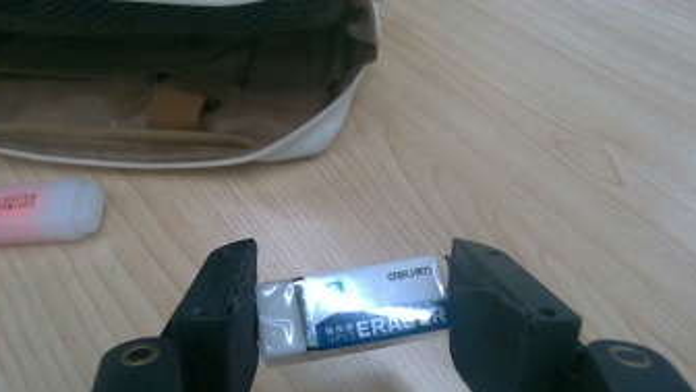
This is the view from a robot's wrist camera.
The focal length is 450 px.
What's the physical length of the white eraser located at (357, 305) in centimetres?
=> 3.6 cm.
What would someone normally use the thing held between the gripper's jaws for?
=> It is normally used for rubbing out pencil marks on paper.
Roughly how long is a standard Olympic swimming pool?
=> 50 metres
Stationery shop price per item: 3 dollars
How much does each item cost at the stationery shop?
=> 3 dollars
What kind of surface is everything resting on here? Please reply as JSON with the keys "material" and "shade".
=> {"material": "wood or wood-effect", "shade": "light"}
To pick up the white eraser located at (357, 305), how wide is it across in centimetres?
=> Something like 1.6 cm.
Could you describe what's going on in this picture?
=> Two dark gripper jaws are holding a wrapped eraser above a light wooden surface. An open pouch with a brown interior lies at the top left, and part of a pink and white highlighter shows at the left edge.
